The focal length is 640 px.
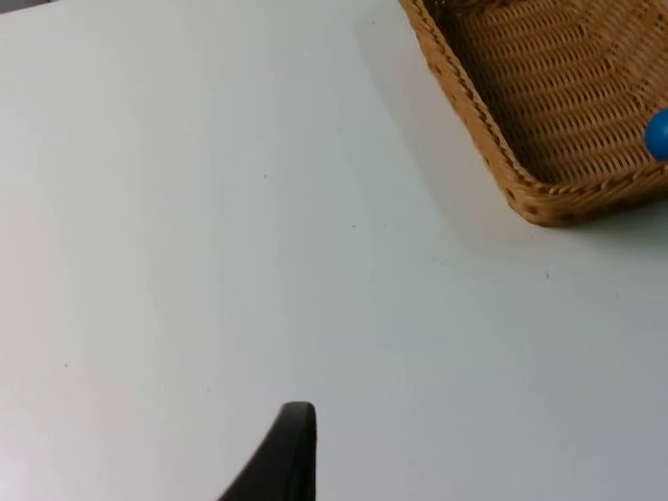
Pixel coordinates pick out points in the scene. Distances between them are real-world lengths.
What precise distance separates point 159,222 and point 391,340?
0.198 metres

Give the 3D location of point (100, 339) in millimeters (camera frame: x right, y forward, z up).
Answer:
(-157, 426, -51)

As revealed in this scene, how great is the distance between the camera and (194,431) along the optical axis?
388 millimetres

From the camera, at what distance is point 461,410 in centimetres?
38.8

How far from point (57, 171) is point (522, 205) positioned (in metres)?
0.361

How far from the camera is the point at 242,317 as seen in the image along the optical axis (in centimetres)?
43.2

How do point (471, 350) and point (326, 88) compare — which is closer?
point (471, 350)

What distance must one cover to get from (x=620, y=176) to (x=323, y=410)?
0.235 m

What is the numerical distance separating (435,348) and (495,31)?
0.316 m

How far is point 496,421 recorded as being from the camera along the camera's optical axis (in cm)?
38.5

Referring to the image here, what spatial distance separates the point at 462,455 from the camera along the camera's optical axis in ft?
1.228

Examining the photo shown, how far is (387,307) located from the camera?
43.2 centimetres

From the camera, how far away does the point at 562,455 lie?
0.372 m

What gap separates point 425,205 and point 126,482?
27.4 cm

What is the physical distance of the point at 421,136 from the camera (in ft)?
1.703

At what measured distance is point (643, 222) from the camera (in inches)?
18.08

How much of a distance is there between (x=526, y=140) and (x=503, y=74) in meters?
0.078

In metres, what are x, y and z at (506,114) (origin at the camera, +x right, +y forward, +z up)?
(0.135, 0.516, 0.119)

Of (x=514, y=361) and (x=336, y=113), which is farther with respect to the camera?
(x=336, y=113)

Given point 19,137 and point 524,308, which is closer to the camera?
point 524,308

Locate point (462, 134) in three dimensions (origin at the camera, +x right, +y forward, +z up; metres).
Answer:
(0.101, 0.518, 0.103)
